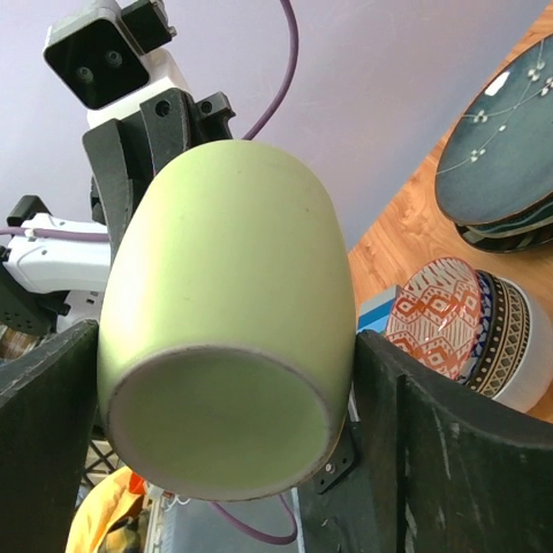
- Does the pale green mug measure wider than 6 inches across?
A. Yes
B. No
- B
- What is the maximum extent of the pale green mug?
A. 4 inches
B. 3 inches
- A
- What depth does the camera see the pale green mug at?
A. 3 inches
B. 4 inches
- B
